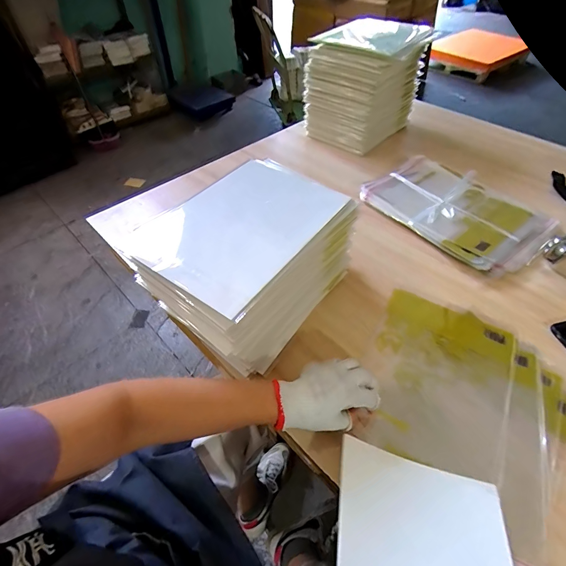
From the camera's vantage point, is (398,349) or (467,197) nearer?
(398,349)

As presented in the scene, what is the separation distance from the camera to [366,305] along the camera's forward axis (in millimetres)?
603

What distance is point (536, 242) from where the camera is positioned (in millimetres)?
697

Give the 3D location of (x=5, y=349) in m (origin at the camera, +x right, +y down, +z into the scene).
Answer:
(-1.185, 0.285, 1.377)

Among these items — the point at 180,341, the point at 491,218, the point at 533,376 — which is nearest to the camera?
the point at 533,376

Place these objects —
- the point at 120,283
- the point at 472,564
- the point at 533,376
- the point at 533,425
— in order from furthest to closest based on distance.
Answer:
the point at 120,283
the point at 533,376
the point at 533,425
the point at 472,564

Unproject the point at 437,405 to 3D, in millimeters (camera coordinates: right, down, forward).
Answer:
(240, 191, 500)

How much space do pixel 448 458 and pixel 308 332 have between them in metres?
0.27

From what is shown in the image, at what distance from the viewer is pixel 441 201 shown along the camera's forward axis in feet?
2.44

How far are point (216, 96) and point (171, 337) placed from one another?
201.4 centimetres

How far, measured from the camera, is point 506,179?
2.763 feet

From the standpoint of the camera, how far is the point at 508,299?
23.96 inches

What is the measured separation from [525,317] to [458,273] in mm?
134

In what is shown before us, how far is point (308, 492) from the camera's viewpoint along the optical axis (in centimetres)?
87.5

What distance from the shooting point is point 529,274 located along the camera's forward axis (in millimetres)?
649

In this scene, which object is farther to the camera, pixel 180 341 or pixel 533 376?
pixel 180 341

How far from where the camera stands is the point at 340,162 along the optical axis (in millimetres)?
937

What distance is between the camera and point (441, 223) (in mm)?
721

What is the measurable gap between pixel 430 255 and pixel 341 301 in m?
0.21

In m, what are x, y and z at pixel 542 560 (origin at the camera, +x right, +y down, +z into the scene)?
(0.299, 0.321, 0.373)

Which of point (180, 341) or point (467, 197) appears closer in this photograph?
point (467, 197)

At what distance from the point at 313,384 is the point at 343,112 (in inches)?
29.24

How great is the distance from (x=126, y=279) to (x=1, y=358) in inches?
23.05
